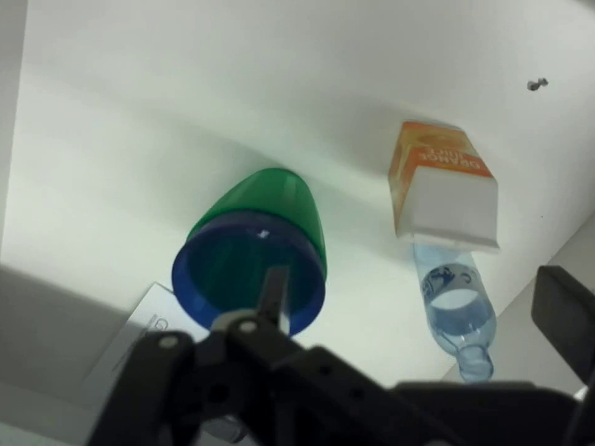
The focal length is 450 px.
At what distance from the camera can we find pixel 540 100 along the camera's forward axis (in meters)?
0.253

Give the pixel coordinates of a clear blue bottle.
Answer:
(458, 304)

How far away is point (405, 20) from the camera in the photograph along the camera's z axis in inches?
9.60

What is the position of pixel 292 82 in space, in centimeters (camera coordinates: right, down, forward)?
(-0.3, -8.3, 27.0)

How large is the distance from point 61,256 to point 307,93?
23.1 cm

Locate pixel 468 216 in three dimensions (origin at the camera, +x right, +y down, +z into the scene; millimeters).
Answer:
(76, -3, 198)

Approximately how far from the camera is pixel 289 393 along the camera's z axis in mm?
92

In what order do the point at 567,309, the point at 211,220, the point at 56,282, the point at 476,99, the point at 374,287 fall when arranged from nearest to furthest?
the point at 567,309 → the point at 211,220 → the point at 476,99 → the point at 374,287 → the point at 56,282

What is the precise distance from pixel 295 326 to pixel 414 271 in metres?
0.119

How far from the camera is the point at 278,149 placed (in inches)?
11.50

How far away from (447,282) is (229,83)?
173mm

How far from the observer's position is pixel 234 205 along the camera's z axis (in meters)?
0.228

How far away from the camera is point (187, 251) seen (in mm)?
228

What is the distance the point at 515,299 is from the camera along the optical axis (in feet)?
1.043

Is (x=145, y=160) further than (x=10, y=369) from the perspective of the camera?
No

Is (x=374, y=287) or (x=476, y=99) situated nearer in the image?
(x=476, y=99)

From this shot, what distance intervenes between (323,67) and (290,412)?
0.212 meters

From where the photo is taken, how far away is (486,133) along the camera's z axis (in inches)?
10.51
